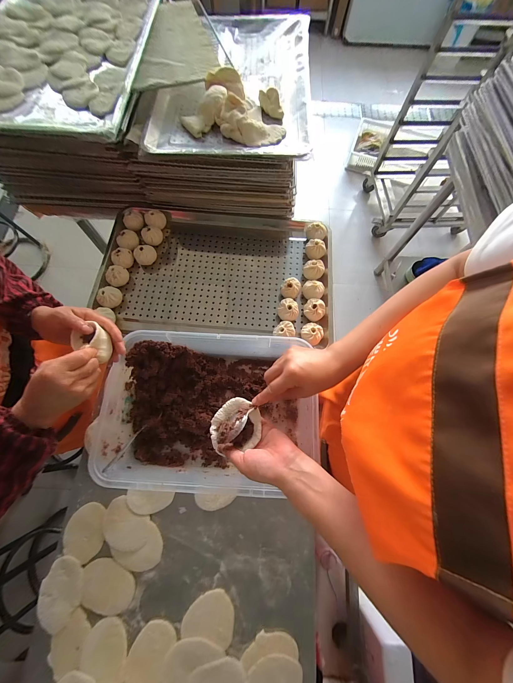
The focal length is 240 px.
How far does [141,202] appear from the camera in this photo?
2.136ft

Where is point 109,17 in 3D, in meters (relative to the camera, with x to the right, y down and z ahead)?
(-0.338, -0.744, 0.556)

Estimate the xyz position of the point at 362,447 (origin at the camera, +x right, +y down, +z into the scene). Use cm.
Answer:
(10.2, 10.2, 23.3)

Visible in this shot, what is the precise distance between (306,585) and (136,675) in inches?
12.25

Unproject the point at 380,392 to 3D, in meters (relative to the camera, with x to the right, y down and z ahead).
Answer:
(0.122, 0.051, 0.238)

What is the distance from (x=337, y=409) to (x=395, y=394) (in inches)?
6.22

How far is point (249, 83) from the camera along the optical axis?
615mm

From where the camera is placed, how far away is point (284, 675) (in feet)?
1.291

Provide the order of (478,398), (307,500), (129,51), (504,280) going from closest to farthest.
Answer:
(478,398) < (504,280) < (307,500) < (129,51)

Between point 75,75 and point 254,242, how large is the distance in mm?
492

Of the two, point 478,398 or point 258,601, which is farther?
point 258,601

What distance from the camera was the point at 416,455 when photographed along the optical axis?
0.190 m

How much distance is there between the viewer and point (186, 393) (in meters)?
0.546

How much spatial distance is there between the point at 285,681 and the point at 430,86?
80.99 inches

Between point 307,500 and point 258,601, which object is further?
point 258,601

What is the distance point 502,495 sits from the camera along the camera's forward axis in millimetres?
140

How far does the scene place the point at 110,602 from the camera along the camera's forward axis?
1.416ft

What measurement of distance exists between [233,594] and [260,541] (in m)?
0.095

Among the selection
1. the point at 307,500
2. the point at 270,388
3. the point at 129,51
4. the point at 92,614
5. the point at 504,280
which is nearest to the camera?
the point at 504,280

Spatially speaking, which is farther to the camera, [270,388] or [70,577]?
[70,577]

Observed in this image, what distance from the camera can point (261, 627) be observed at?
42.5 cm

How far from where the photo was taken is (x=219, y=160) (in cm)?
54.5

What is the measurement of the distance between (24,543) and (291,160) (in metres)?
1.447
